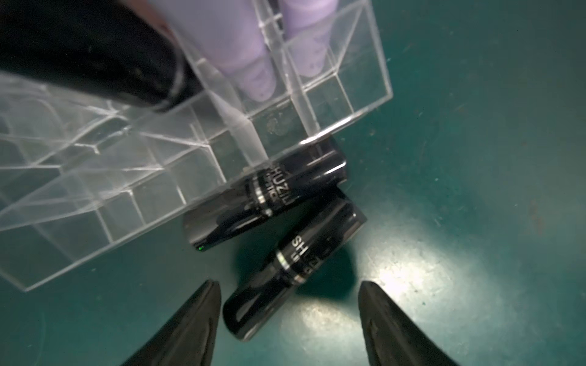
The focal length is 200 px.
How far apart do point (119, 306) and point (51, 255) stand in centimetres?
4.7

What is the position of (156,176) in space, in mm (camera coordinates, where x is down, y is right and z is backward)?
(0, -68, -105)

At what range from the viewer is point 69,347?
11.8cm

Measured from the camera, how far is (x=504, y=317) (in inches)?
3.92

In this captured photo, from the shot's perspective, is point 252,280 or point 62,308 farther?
point 62,308

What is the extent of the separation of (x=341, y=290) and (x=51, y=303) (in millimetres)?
164

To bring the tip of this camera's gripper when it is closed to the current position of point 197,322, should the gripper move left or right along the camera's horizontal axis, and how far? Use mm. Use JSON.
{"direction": "left", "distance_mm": 33}

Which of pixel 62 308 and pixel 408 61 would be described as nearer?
pixel 408 61

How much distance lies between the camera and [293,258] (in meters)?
0.088

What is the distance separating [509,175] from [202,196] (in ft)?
0.483

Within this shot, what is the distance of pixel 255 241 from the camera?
10.6 centimetres

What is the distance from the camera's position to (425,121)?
9.6cm

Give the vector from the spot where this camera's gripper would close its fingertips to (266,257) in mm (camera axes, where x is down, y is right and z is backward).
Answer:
(-15, -11, -2)

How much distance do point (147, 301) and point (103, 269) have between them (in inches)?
1.18

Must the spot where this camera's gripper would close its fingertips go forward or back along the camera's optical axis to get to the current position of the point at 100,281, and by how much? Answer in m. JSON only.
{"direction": "forward", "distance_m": 0.019}

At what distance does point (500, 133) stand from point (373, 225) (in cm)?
7.0

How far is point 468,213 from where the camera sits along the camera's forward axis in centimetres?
9.7

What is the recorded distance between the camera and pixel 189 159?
0.104m

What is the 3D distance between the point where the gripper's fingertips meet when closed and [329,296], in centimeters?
2.3

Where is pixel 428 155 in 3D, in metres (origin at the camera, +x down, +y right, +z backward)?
(-0.010, 0.066, -0.097)

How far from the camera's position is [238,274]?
108 mm

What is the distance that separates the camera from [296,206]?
9.4 centimetres

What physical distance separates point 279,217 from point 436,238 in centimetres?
7.7

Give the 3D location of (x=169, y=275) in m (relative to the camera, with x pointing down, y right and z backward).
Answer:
(0.050, -0.065, -0.111)
